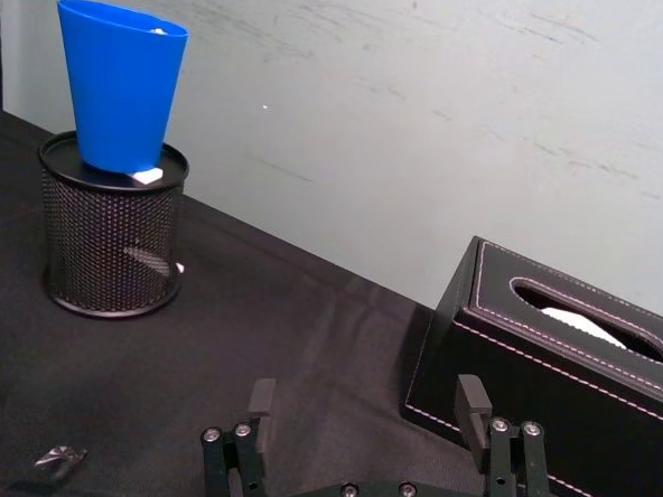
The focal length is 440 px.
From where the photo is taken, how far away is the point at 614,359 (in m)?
0.255

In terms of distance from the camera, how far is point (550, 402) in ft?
0.842

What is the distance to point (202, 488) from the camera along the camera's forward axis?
0.214m

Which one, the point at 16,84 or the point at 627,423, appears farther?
the point at 16,84

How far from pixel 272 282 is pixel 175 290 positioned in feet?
0.281

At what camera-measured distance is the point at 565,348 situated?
0.810 feet

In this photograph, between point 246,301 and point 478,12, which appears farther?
point 478,12

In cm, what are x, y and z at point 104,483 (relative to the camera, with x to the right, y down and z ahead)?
(-10.5, 10.8, 20.2)

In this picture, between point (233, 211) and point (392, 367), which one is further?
point (233, 211)

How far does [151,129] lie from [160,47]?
0.047m

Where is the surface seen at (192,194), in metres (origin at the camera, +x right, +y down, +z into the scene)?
(-0.266, -0.104, 0.841)

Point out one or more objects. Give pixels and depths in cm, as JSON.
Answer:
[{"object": "small white slip", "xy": [148, 176], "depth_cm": 26.2}, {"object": "blue cup", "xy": [121, 86], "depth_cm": 22.5}]

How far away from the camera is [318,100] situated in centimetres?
69.2

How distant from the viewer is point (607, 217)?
0.629m

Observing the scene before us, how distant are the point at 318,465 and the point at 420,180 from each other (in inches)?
20.61

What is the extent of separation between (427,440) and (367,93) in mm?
524

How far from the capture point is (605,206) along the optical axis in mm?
624

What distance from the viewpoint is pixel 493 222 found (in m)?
0.681
